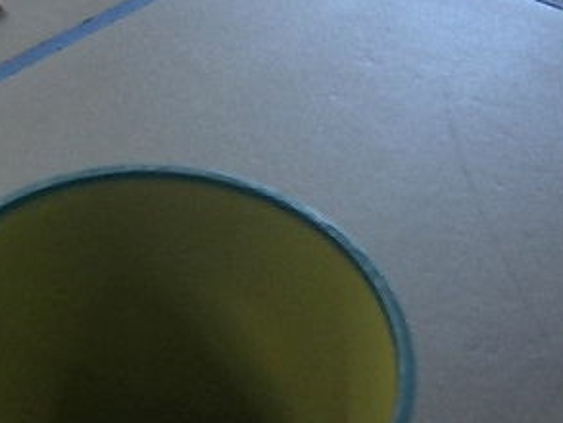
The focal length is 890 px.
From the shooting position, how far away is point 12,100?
347 millimetres

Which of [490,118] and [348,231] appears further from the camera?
[490,118]

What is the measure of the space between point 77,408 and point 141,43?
231 mm

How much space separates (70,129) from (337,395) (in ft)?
0.649

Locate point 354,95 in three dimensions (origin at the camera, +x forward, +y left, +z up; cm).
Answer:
(38.6, -3.1, 5.0)

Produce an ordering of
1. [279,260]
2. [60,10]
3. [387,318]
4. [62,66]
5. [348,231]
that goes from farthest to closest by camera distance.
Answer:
[60,10], [62,66], [348,231], [279,260], [387,318]

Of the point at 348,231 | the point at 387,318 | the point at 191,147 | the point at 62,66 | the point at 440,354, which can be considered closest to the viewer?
the point at 387,318

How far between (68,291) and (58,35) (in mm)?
241

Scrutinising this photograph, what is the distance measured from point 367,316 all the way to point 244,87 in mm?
232

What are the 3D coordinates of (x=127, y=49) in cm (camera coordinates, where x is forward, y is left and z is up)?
(39.0, 6.8, 7.2)

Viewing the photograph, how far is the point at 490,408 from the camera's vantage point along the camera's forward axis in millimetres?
263

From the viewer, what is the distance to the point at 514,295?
302mm

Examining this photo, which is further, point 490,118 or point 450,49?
point 450,49

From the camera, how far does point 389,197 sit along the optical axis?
0.333m

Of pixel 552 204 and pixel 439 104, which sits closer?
pixel 552 204

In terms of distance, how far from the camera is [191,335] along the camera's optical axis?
19.2cm

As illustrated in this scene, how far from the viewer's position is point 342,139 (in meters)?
0.359

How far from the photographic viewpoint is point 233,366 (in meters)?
0.194

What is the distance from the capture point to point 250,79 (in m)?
0.384

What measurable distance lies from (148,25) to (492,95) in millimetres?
156

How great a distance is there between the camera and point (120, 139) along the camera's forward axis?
0.338m

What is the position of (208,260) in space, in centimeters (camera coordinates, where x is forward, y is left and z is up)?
(18.1, 1.5, -1.0)

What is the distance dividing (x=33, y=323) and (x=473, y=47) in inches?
12.16
